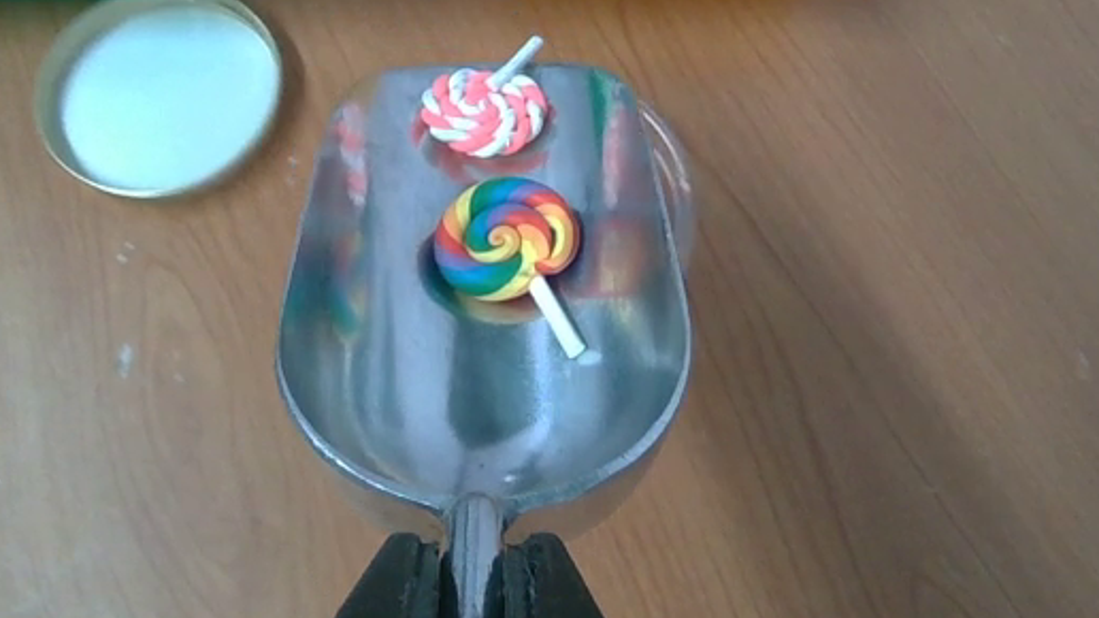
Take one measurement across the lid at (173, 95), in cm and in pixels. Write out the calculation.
Real size ≈ 8.5 cm
Edge pixels: (37, 95), (277, 95)
Size in pixels = 277 − 37 = 240 px
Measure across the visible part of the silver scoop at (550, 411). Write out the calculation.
Real size ≈ 5.1 cm
Edge pixels: (324, 457), (683, 385)
Size in pixels = √((683 − 324)² + (457 − 385)²) = 366 px
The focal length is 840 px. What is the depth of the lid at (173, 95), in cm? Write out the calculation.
Depth = focal length × real size ÷ size in pixels = 840 × 8.5 ÷ 240 = 29.8 cm
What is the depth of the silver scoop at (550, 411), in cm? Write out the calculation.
Depth = focal length × real size ÷ size in pixels = 840 × 5.1 ÷ 366 = 11.7 cm
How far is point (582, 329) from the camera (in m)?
0.134
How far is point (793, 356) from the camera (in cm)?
26.5
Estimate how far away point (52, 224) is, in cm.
28.4
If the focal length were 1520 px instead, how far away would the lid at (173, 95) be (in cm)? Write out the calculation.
Depth = focal length × real size ÷ size in pixels = 1520 × 8.5 ÷ 240 = 53.8 cm
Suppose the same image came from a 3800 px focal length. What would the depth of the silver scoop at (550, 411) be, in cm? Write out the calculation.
Depth = focal length × real size ÷ size in pixels = 3800 × 5.1 ÷ 366 = 53.0 cm
